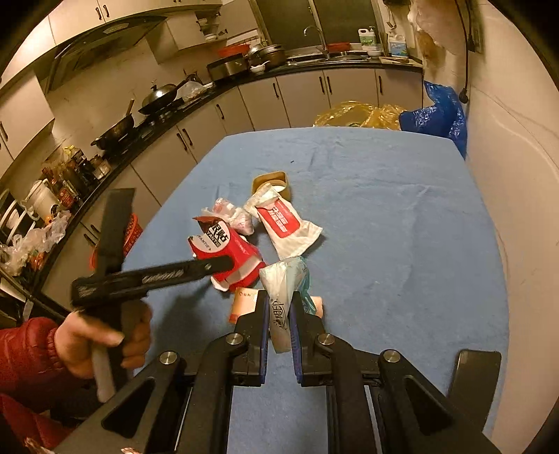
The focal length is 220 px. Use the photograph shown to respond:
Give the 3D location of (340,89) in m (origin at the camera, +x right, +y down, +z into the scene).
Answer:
(0.460, -1.075, 1.200)

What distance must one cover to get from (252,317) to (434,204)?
0.34m

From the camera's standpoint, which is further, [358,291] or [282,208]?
[282,208]

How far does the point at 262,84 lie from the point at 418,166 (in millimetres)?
1540

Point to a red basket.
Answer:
(130, 233)

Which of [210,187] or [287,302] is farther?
[210,187]

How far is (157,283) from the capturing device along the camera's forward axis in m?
0.16

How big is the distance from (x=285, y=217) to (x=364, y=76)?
143.4 centimetres

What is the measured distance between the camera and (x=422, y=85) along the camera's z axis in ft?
2.90

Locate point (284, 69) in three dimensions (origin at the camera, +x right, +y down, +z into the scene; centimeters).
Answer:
(6.8, -128.6, 123.2)

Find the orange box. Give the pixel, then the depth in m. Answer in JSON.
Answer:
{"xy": [245, 301], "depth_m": 0.244}

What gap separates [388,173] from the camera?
0.35 metres

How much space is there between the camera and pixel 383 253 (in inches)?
10.27

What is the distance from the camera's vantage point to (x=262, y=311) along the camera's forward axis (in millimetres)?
98

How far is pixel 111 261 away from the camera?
14.6cm

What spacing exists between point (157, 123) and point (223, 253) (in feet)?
4.22

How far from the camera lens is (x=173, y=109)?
1.19m

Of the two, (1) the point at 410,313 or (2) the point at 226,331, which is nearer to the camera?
(1) the point at 410,313

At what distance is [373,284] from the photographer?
239mm
